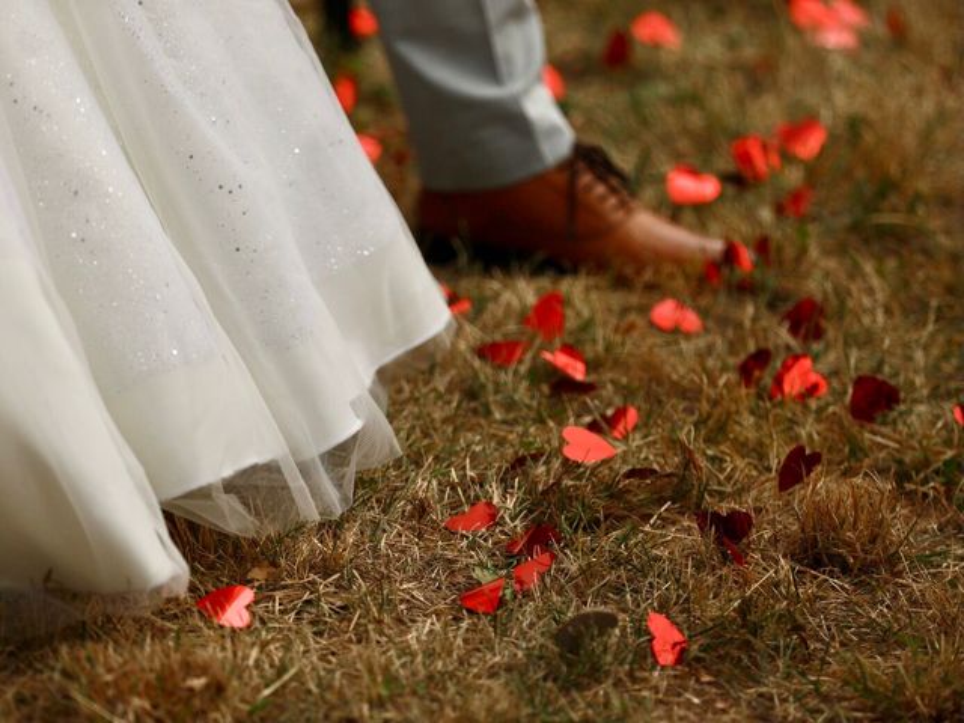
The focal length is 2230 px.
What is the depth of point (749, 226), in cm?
206.9
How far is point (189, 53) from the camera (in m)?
1.52
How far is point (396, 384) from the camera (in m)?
1.77
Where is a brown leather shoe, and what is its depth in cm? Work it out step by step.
Pixel: (562, 219)
Endpoints: (417, 207), (722, 243)
Span in the image = √((722 - 417)² + (243 - 207)²) = 307 px
Actual span ≈ 27.5 cm
Distance = focal length · actual span / span in the image = 2230 · 27.5 / 307 = 199.8 cm
